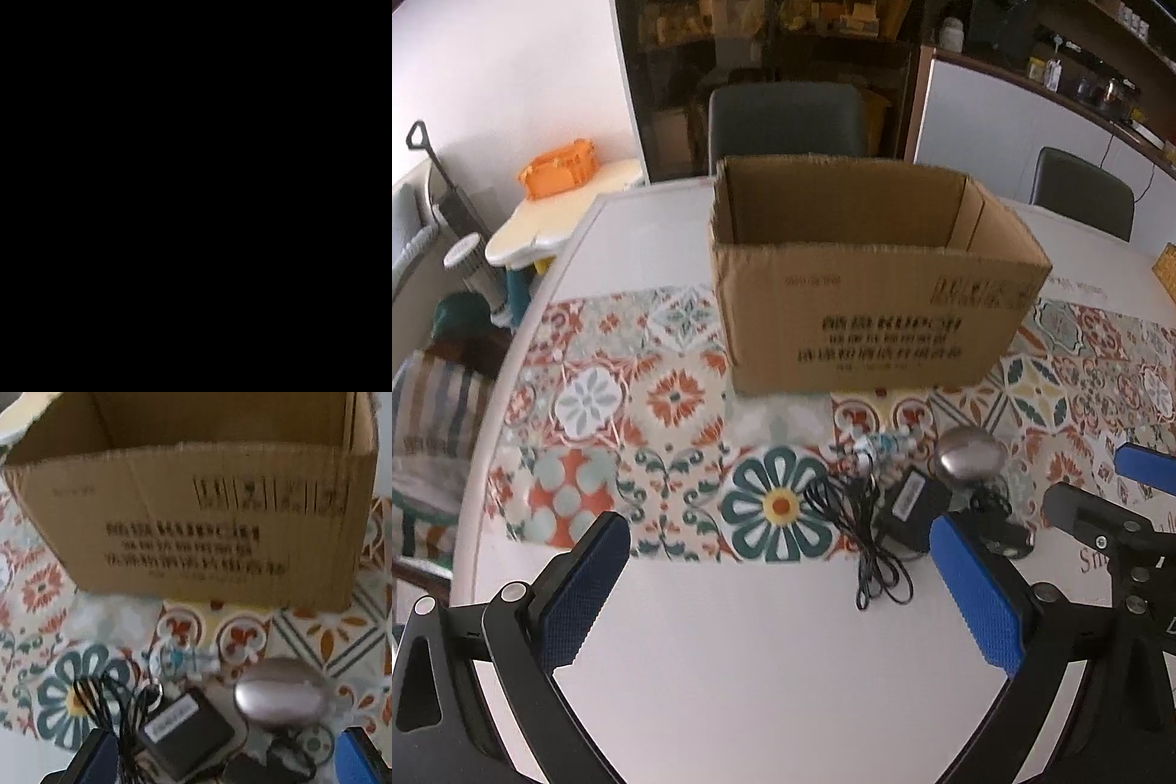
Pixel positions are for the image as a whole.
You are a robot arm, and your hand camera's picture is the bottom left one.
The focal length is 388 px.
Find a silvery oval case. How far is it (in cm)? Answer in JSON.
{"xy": [276, 698], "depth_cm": 24.5}
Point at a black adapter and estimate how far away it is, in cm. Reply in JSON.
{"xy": [186, 733], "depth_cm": 24.0}
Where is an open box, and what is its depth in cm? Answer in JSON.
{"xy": [208, 504], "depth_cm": 20.9}
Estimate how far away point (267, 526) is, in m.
0.217
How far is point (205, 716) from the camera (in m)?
0.245
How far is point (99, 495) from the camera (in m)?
0.214
